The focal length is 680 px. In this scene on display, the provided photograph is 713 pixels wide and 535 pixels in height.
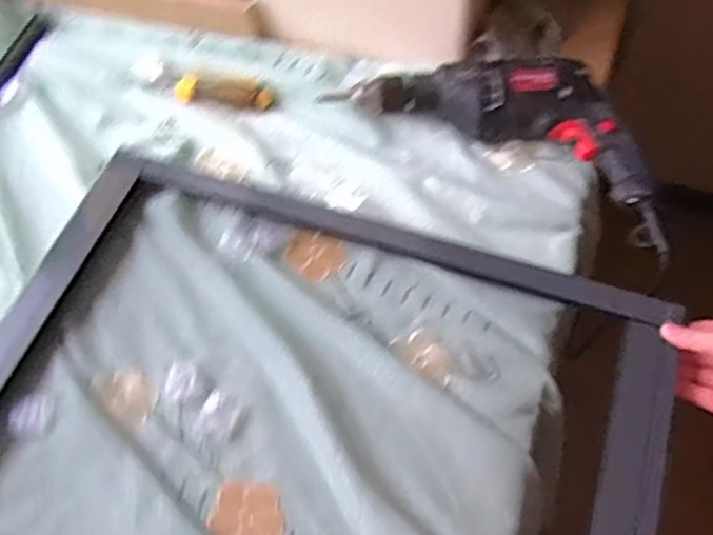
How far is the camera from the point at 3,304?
66.3cm

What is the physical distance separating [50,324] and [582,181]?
0.534m

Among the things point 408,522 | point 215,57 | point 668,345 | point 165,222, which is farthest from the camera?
point 215,57

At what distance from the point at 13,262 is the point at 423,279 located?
414 millimetres

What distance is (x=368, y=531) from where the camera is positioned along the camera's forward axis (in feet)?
1.757

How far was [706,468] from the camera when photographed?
2.211 feet

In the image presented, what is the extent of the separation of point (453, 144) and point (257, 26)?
0.277m

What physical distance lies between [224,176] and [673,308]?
1.484ft

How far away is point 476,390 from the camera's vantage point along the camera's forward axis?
0.589 m

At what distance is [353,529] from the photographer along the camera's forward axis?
1.767 feet

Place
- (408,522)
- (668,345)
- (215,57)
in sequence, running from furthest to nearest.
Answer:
(215,57) → (668,345) → (408,522)

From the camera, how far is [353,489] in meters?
0.551

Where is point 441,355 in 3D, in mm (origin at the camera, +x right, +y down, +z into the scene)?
(77, 79, 616)

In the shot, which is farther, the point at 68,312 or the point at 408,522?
the point at 68,312

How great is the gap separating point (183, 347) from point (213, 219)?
134 mm

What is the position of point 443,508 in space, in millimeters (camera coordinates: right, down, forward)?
(69, 191, 543)

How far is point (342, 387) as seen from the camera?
601mm

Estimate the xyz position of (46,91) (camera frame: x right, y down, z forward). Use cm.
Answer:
(-35.8, -20.4, 79.0)

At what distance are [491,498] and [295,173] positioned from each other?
37.2 cm

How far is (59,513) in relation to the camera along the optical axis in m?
0.555

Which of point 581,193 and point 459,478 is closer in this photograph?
point 459,478

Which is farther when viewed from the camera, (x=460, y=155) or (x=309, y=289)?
(x=460, y=155)

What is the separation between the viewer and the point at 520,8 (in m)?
0.795
